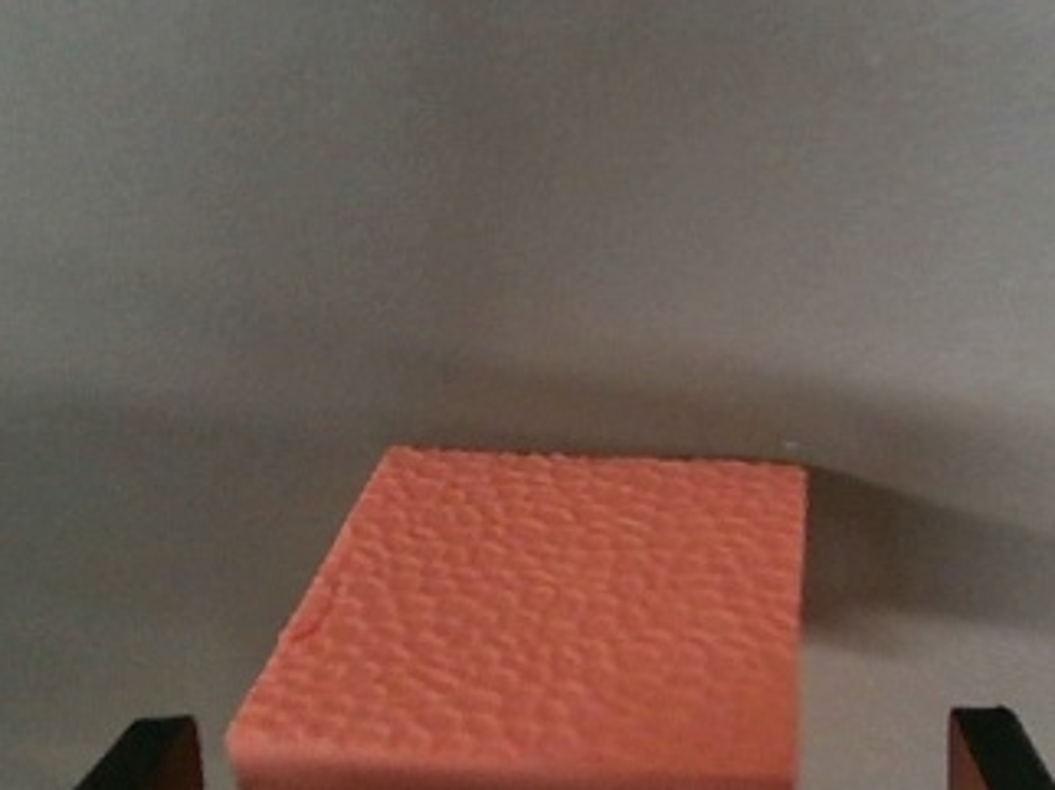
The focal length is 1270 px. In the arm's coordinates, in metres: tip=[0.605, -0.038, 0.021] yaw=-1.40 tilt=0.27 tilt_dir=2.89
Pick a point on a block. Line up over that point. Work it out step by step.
Block: at (512, 735)
Going straight down, the gripper lands at: (580, 742)
Gap right in the image ≈ -0.001 m
Gap up in the image ≈ 0.025 m
Image right, in the arm's axes = (cos(yaw), sin(yaw)) = (cos(-1.40), sin(-1.40)) = (0.170, -0.985)
Image up, in the arm's axes = (-sin(yaw), cos(yaw)) = (0.985, 0.170)
Move = gap right × image right + gap up × image up = -0.001 × (0.170, -0.985) + 0.025 × (0.985, 0.170) = (0.024, 0.005) m
Goal = tip + move = (0.605, -0.038) + (0.024, 0.005) = (0.629, -0.033) m
Length of the move = √(0.024² + 0.005²) = 0.025 m
Already lined up (within 0.02 m)? 0.025 ≥ 0.02, so no
